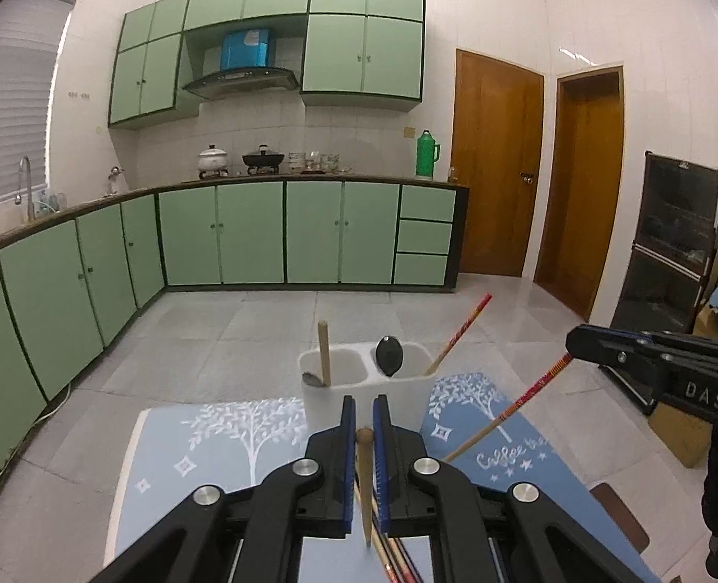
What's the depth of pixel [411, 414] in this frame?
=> 0.35 m, roughly.
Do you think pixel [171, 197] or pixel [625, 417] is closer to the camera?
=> Pixel [625, 417] sits closer.
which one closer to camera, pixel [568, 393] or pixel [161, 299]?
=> The nearer one is pixel [568, 393].
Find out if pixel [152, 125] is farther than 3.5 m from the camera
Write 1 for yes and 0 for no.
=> 0
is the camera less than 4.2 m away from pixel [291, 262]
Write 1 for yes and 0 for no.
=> 1
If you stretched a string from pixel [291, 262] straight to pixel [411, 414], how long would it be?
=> It comes to 1.85 m.
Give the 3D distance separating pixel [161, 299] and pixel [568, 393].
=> Approximately 2.53 m.
